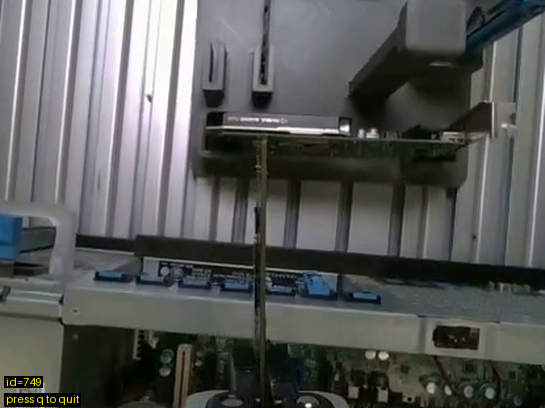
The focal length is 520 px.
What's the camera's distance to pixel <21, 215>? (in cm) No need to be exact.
The range from the camera to pixel <21, 215> is 25 cm.

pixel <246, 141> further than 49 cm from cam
No

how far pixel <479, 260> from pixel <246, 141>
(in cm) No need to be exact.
The actual distance between pixel <479, 260> and pixel <246, 141> is close to 20 cm.

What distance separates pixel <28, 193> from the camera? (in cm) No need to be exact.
Pixel <28, 193> is at a depth of 38 cm.

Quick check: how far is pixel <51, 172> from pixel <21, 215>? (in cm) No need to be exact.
Measured point to point, pixel <51, 172> and pixel <21, 215> are 14 cm apart.

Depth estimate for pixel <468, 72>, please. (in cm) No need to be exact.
From the lens, pixel <468, 72> is about 37 cm away.

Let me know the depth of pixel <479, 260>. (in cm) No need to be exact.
Pixel <479, 260> is at a depth of 40 cm.

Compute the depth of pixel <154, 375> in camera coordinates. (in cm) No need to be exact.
The depth of pixel <154, 375> is 37 cm.

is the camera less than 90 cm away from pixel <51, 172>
Yes

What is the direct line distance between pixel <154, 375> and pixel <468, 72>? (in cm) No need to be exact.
Between pixel <154, 375> and pixel <468, 72>, the distance is 31 cm.

